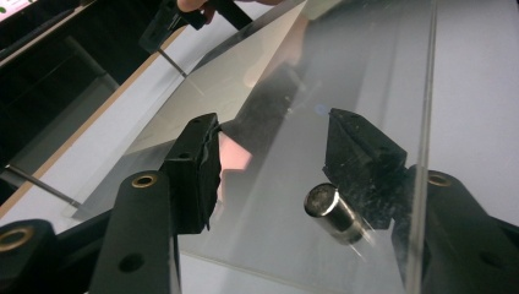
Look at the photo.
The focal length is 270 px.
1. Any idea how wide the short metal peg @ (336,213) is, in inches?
Around 0.4 in.
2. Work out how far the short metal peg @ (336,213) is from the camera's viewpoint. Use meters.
Around 0.084 m.
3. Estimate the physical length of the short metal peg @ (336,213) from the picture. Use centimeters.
Around 2.2 cm.
